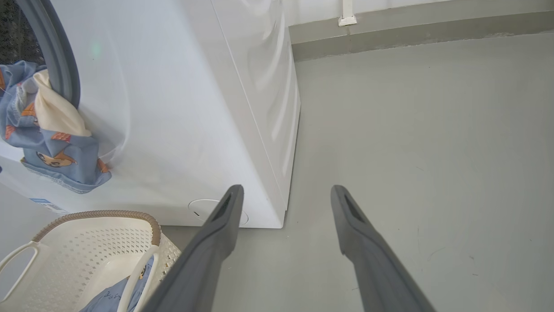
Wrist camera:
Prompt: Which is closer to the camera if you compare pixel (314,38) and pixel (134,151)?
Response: pixel (134,151)

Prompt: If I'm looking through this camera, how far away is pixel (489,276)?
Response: ~0.287 metres

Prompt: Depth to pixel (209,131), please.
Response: ~0.222 metres

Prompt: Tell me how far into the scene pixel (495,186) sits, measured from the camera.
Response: ~0.365 metres

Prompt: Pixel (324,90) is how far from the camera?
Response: ~0.674 metres

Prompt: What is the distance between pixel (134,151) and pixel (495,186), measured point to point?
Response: ~0.568 metres

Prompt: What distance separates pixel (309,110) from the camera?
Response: ~0.626 metres

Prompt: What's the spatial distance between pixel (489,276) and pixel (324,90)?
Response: ~0.556 metres

